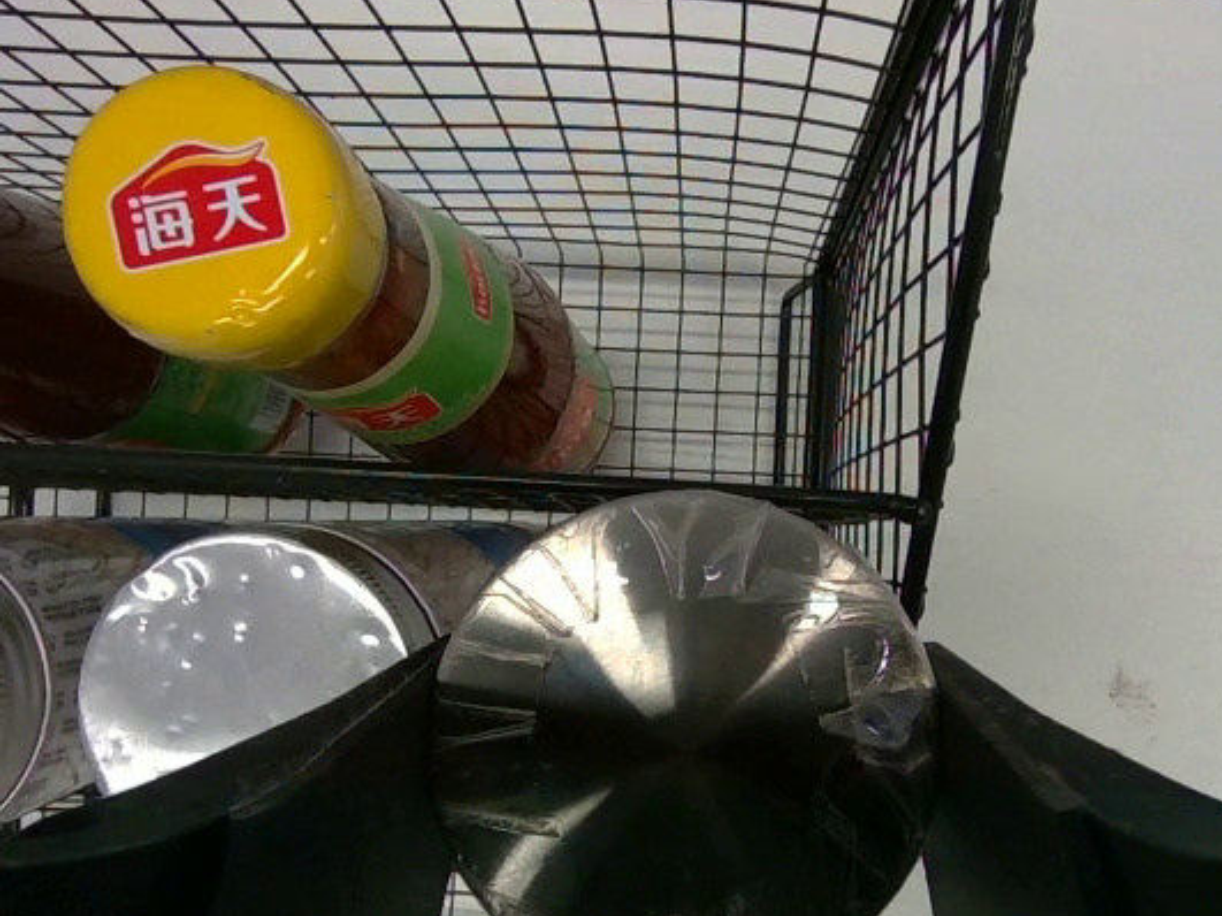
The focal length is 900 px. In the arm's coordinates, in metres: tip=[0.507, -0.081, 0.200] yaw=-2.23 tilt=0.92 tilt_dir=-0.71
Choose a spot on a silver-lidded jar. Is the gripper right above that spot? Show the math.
Silver-lidded jar: pixel (680, 749)
Going straight down, the gripper lands at: (693, 657)
Gap right in the picture ≈ -0.002 m
Gap up in the picture ≈ -0.008 m
Picture right, in the arm's axes = (cos(yaw), sin(yaw)) = (cos(-2.23), sin(-2.23)) = (-0.612, -0.790)
Picture up, in the arm's axes = (-sin(yaw), cos(yaw)) = (0.790, -0.612)
Move = gap right × picture right + gap up × picture up = -0.002 × (-0.612, -0.790) + (-0.008) × (0.790, -0.612) = (-0.005, 0.006) m
New position = tip + move = (0.507, -0.081) + (-0.005, 0.006) = (0.502, -0.075) m
Length of the move = √((-0.005)² + 0.006²) = 0.008 m
Lined up (within 0.02 m)? 0.008 < 0.02, so yes
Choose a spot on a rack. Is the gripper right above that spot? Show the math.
Rack: pixel (981, 196)
Going straight down, the gripper lands at: (693, 657)
Gap right in the picture ≈ 0.036 m
Gap up in the picture ≈ 0.062 m
Picture right, in the arm's axes = (cos(yaw), sin(yaw)) = (cos(-2.23), sin(-2.23)) = (-0.612, -0.790)
Picture up, in the arm's axes = (-sin(yaw), cos(yaw)) = (0.790, -0.612)
Move = gap right × picture right + gap up × picture up = 0.036 × (-0.612, -0.790) + 0.062 × (0.790, -0.612) = (0.027, -0.066) m
New position = tip + move = (0.507, -0.081) + (0.027, -0.066) = (0.534, -0.147) m
Length of the move = √(0.027² + (-0.066)²) = 0.071 m
Lined up (within 0.02 m)? 0.071 ≥ 0.02, so no
